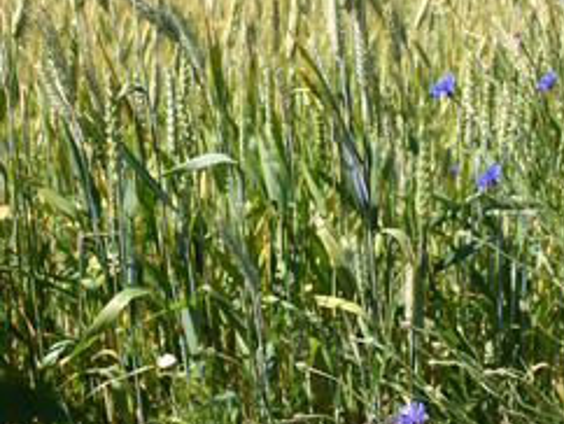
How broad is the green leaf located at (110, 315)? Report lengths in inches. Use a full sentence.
The breadth of the green leaf located at (110, 315) is about 0.6 inches.
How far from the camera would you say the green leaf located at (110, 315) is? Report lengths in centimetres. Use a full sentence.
The depth of the green leaf located at (110, 315) is 123.9 centimetres.
